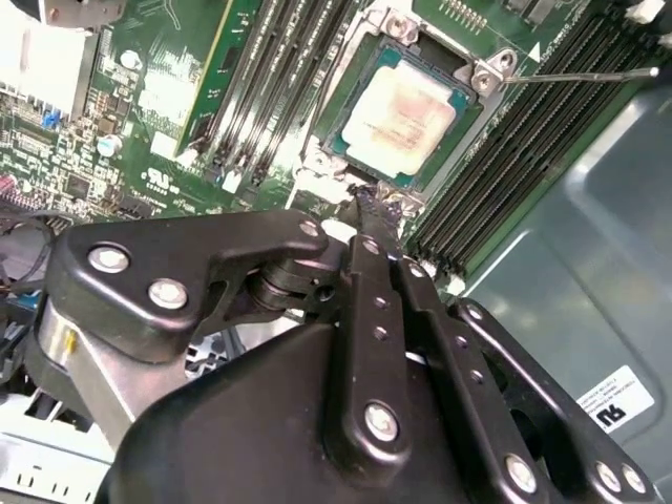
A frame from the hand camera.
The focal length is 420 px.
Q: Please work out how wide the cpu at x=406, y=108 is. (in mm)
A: That'd be about 44 mm.
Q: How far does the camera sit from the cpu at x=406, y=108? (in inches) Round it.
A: Roughly 7 in.
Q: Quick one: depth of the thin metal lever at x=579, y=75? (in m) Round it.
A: Maybe 0.14 m.
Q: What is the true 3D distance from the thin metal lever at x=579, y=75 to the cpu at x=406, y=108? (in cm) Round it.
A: Approximately 7 cm.
